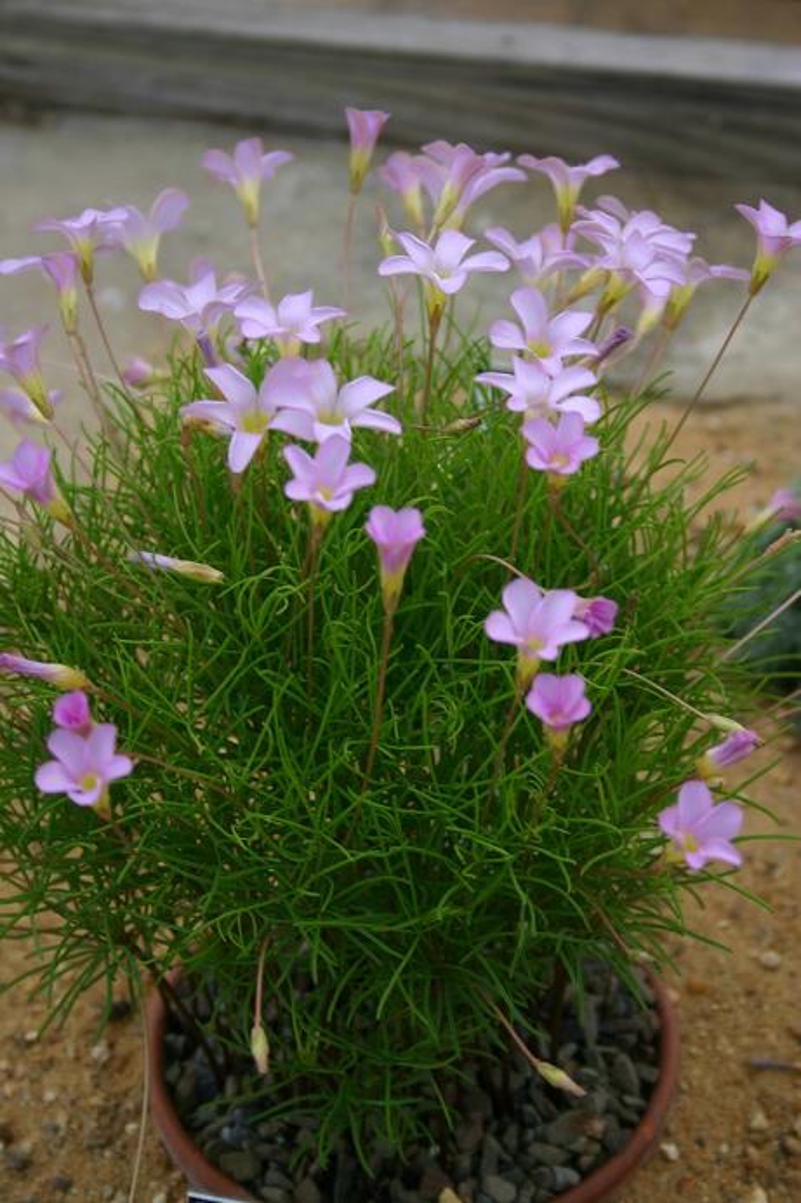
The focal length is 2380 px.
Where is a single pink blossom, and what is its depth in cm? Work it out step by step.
Position in the image: (332, 404)
Opposite edges: (277, 395), (398, 421)
Span in pixels = √((398 - 277)² + (421 - 395)²) = 124 px
True span ≈ 3.1 cm
Depth = focal length · true span / span in pixels = 2380 · 3.1 / 124 = 59.5 cm
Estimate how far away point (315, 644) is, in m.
0.65
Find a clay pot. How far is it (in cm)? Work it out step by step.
Position in the image: (581, 1191)
Opposite edges: (153, 1118), (664, 1118)
Span in pixels = 664 - 153 = 511 px
True span ≈ 16.0 cm
Depth = focal length · true span / span in pixels = 2380 · 16.0 / 511 = 74.5 cm
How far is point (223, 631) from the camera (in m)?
0.67
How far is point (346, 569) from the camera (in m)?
0.65
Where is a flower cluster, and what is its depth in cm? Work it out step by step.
Position in the image: (82, 757)
Opposite edges: (68, 694), (101, 817)
Span in pixels = √((101 - 68)² + (817 - 694)²) = 127 px
True span ≈ 3.1 cm
Depth = focal length · true span / span in pixels = 2380 · 3.1 / 127 = 58.1 cm
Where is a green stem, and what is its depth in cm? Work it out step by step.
Position in the image: (379, 697)
Opposite edges: (365, 791), (390, 611)
Span in pixels = √((390 - 365)² + (791 - 611)²) = 182 px
True span ≈ 4.5 cm
Depth = focal length · true span / span in pixels = 2380 · 4.5 / 182 = 58.8 cm
